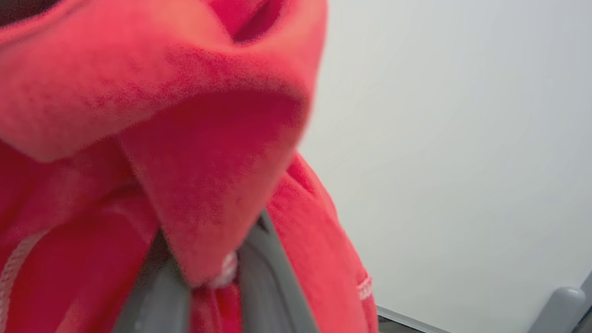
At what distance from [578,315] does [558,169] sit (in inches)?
9.75

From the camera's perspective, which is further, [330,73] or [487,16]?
[330,73]

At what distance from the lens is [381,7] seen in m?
0.53

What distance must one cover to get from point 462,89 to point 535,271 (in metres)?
0.30

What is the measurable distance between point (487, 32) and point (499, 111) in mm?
106

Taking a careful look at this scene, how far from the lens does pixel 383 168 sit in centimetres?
62.1

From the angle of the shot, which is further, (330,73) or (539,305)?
(539,305)

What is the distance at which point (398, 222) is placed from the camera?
25.69 inches

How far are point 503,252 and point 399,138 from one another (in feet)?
0.77

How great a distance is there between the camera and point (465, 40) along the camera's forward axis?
1.724ft

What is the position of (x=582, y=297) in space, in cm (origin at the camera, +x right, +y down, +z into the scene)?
(41.8, 19.3, 62.3)

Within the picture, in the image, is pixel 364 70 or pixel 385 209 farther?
pixel 385 209

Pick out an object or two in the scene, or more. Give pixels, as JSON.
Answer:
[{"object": "red fabric", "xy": [162, 135]}]

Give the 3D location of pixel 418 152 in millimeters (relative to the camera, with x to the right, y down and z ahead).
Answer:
(179, -21, 599)

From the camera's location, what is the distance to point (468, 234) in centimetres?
63.2

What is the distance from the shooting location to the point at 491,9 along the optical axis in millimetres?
504

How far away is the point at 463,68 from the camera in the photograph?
0.54 metres

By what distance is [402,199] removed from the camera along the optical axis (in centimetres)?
63.5
